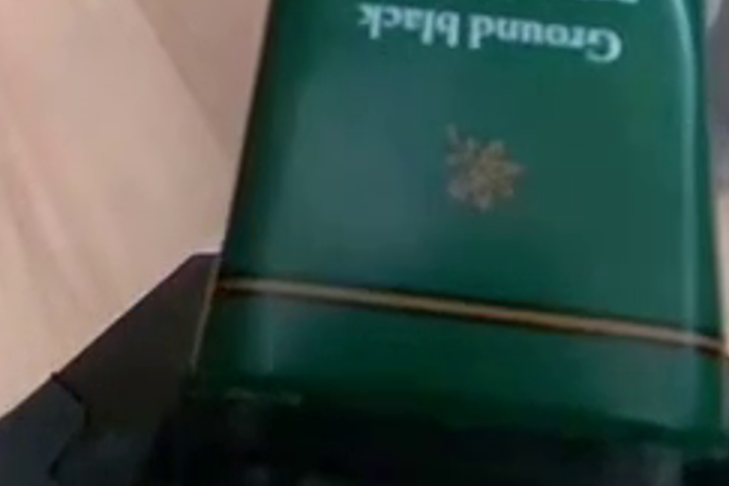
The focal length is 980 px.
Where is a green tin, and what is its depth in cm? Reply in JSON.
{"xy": [469, 277], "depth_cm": 6.2}
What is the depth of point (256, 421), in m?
0.06
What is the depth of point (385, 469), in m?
0.06
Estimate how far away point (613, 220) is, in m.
0.06
